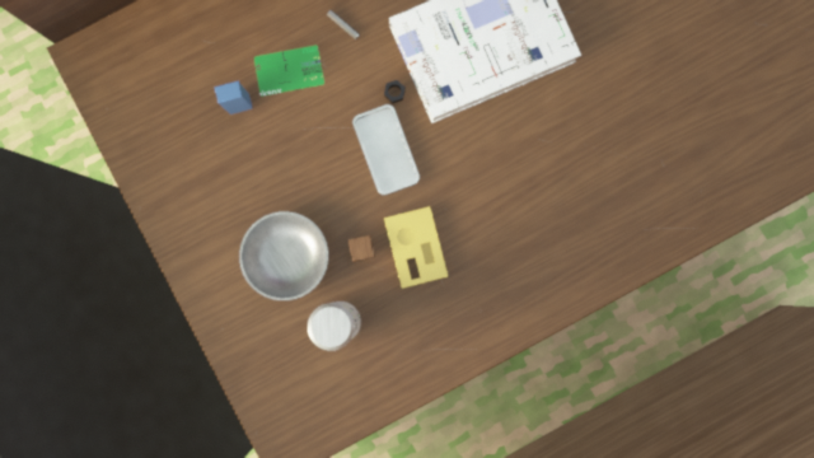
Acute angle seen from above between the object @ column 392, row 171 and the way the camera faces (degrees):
20 deg
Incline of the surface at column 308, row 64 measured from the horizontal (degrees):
0 deg
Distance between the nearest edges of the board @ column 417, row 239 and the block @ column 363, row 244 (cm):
2.3 cm
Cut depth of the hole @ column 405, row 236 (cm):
0.4 cm
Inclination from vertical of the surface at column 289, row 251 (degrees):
90 deg
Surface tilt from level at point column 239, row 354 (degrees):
0 deg
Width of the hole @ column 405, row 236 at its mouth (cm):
2.2 cm
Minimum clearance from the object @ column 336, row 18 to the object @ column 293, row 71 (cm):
3.9 cm
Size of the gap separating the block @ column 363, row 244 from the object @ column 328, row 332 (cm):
5.3 cm
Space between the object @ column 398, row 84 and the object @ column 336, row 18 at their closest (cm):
7.3 cm
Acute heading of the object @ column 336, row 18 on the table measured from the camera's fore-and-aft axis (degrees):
49 deg
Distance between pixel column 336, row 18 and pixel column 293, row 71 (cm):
9.1 cm
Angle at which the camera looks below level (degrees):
86 deg
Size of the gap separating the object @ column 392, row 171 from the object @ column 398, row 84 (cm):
0.5 cm
